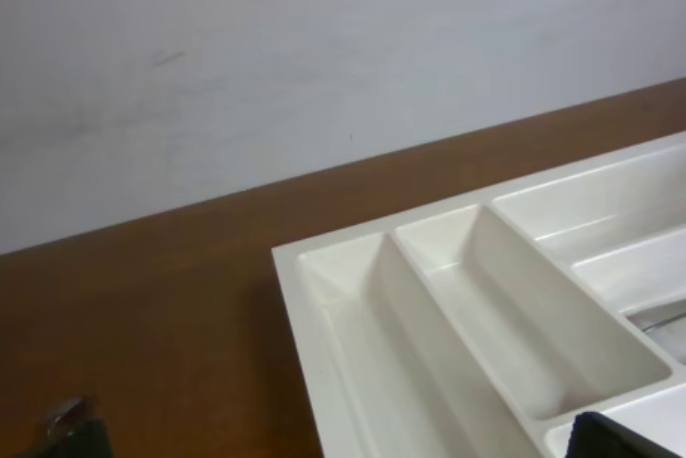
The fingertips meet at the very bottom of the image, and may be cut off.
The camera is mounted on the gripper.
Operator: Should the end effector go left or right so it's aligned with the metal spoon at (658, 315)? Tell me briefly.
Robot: Right, as far as I can tell.
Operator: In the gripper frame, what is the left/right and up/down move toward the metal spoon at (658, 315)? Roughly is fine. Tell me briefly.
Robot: It's 21 cm to the right and 9 cm down.
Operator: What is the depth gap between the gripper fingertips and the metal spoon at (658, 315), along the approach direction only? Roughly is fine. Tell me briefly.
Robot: The metal spoon at (658, 315) is 20 cm ahead.
